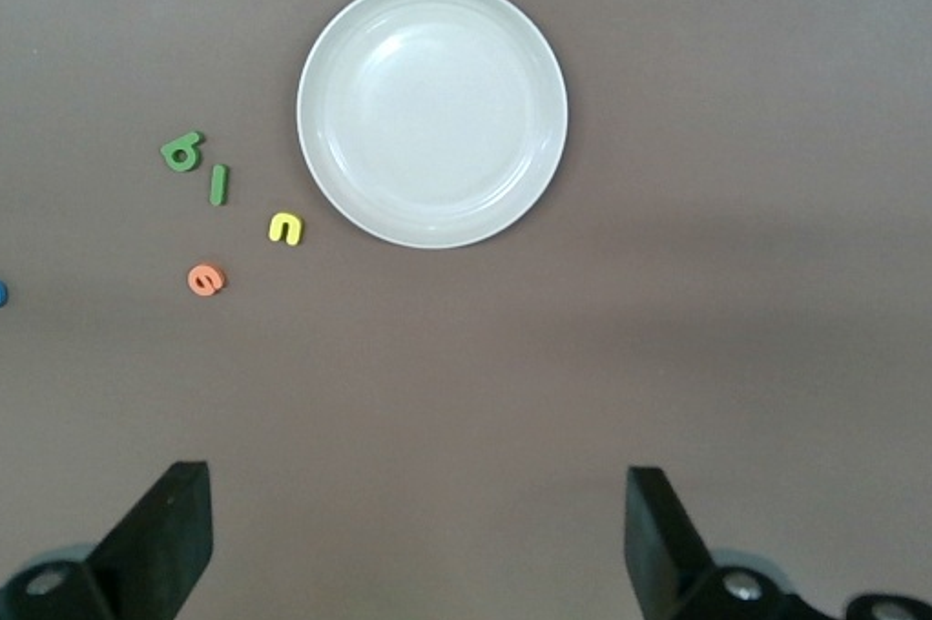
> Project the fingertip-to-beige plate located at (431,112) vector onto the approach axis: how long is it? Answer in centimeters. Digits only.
39.1
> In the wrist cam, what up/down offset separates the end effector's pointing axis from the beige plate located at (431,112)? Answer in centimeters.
up: 10.2
